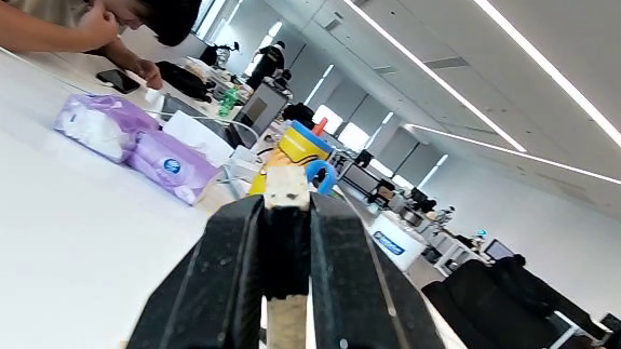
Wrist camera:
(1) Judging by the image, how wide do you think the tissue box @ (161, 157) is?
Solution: About 7.3 cm.
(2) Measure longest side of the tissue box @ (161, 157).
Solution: About 12.1 cm.
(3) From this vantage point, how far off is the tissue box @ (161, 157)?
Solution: About 49.2 cm.
